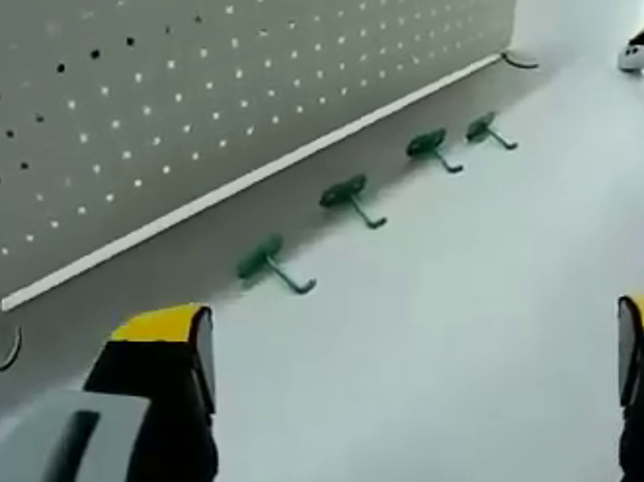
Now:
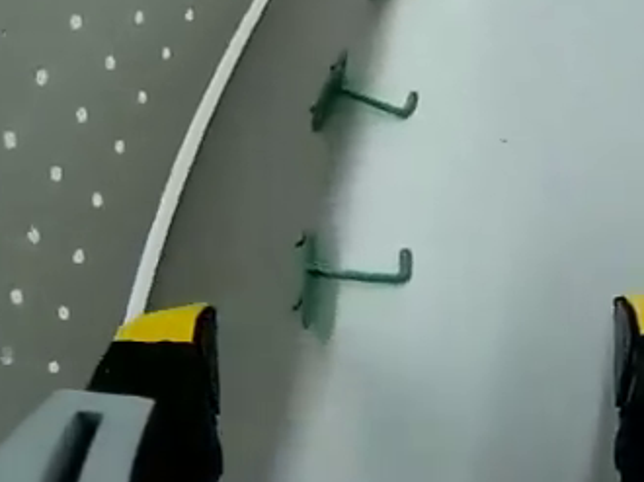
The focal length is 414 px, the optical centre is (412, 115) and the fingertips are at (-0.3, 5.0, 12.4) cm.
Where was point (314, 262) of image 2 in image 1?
[270, 256]
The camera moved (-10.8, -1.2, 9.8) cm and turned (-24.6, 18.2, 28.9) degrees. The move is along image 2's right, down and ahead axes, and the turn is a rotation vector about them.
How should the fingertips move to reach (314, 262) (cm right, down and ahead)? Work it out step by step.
In image 1: (270, 256)
Lens distortion: significant, but it mostly cancels in the depth
With the camera's turn undone = (270, 256) rotated by (24.6, -18.2, -28.9) degrees = (177, 173)
Disparity in x = 177 - 314 = -137 px
Pixels from centre = 177 - 412 = -235 px
Depth = (focal length × move right - pixels from centre × move ahead) / disparity = (414 × (-10.8) - (-235) × 9.8) / (-137) = (-4471.2 - (-2303)) / (-137) = -2168.2 / (-137) = 15.8 cm
Right of the camera ≈ -4.0 cm
Down from the camera ≈ 6.0 cm
Offset = (right, down, depth) - fingertips = (-4.0, 6.0, 15.8) - (-0.3, 5.0, 12.4) = (-3.7, 1.0, 3.4) cm
Between the fingers? no
